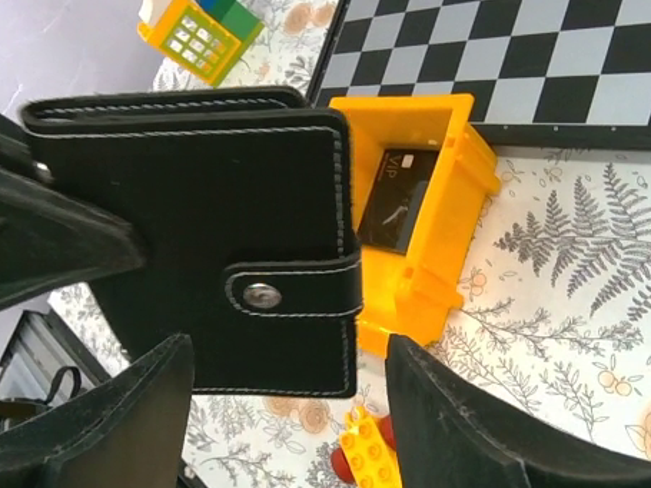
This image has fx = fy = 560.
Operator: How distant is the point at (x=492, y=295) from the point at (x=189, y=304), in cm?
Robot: 28.1 cm
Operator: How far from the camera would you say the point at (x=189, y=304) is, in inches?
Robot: 6.5 in
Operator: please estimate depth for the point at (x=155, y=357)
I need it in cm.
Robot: 12.2 cm
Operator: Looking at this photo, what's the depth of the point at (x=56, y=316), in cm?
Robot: 75.7 cm
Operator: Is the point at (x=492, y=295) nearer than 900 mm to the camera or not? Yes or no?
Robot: Yes
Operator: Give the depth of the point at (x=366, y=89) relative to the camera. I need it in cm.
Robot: 50.7 cm
